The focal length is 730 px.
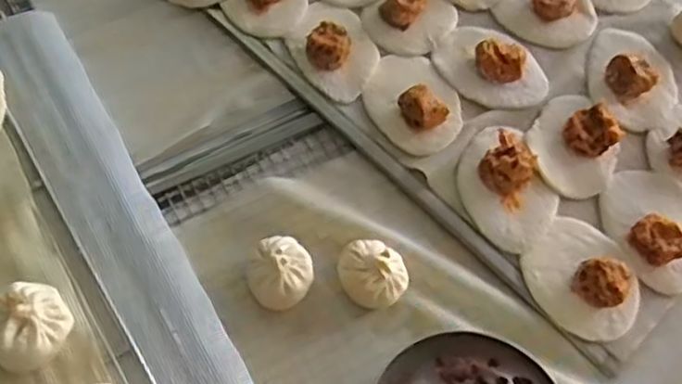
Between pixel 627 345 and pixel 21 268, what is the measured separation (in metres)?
0.474

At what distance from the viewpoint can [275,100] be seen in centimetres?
69.3

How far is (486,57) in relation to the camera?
0.694 meters

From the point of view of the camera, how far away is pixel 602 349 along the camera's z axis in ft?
1.956

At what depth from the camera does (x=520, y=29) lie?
2.433 feet

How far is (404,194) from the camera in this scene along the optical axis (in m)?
0.652

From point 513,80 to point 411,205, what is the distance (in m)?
0.166

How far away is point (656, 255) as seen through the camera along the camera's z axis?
0.611 metres

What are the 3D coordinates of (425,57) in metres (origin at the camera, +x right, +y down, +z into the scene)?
(0.083, -0.131, 0.716)

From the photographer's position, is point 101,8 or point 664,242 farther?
point 101,8

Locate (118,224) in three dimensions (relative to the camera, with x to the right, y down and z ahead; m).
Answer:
(-0.166, 0.025, 0.545)

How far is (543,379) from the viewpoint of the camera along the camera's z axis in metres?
0.533

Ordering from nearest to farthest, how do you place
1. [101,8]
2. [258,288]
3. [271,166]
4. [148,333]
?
1. [148,333]
2. [258,288]
3. [271,166]
4. [101,8]

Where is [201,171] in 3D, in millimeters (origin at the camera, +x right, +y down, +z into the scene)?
(-125, -19, 653)

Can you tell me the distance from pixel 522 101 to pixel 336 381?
1.031 feet

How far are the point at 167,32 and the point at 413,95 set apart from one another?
0.256 meters

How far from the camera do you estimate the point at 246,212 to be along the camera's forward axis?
2.073 ft

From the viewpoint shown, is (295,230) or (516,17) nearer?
(295,230)

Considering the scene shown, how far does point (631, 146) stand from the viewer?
683 millimetres

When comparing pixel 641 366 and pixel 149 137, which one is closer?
pixel 641 366

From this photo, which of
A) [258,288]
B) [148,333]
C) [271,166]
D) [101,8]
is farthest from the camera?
[101,8]

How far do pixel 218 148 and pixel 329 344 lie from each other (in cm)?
20.8

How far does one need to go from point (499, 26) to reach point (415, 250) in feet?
0.882
